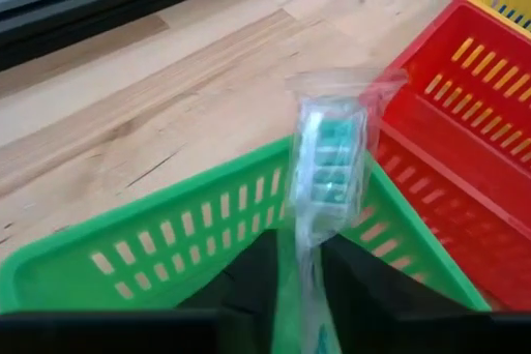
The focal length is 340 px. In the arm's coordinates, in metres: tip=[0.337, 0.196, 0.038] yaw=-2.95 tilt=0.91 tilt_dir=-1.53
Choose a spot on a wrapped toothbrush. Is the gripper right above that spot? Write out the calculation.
Wrapped toothbrush: at (325, 165)
Spot straight below the gripper: (301, 247)
Error right in the image ≈ 0.002 m
Error up in the image ≈ 0.018 m
Image right, in the arm's axes = (cos(yaw), sin(yaw)) = (cos(-2.95), sin(-2.95)) = (-0.982, -0.190)
Image up, in the arm's axes = (-sin(yaw), cos(yaw)) = (0.190, -0.982)
Move = error right × image right + error up × image up = 0.002 × (-0.982, -0.190) + 0.018 × (0.190, -0.982) = (0.001, -0.018) m
Target = tip + move = (0.337, 0.196) + (0.001, -0.018) = (0.338, 0.178) m
Length of the move = √(0.001² + (-0.018)²) = 0.018 m
Lined up (within 0.02 m)? 0.018 < 0.02, so yes
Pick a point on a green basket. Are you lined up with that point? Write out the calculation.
Green basket: at (196, 248)
Spot straight below the gripper: (301, 247)
Error right in the image ≈ -0.034 m
Error up in the image ≈ 0.007 m
Image right, in the arm's axes = (cos(yaw), sin(yaw)) = (cos(-2.95), sin(-2.95)) = (-0.982, -0.190)
Image up, in the arm's axes = (-sin(yaw), cos(yaw)) = (0.190, -0.982)
Move = error right × image right + error up × image up = -0.034 × (-0.982, -0.190) + 0.007 × (0.190, -0.982) = (0.035, 0.000) m
Target = tip + move = (0.337, 0.196) + (0.035, 0.000) = (0.372, 0.196) m
Length of the move = √(0.035² + 0.000²) = 0.035 m
Lined up (within 0.02 m)? 0.035 ≥ 0.02, so no
